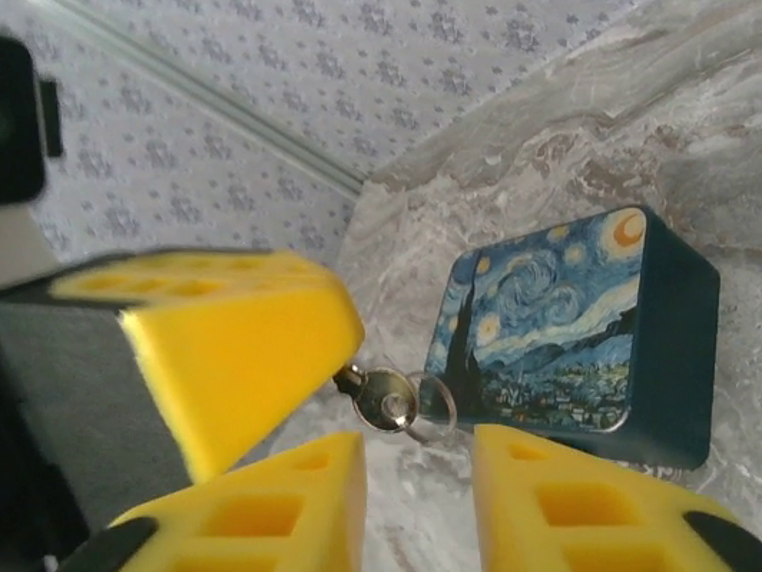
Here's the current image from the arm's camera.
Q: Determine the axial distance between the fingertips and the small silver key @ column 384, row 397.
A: approx. 0.019 metres
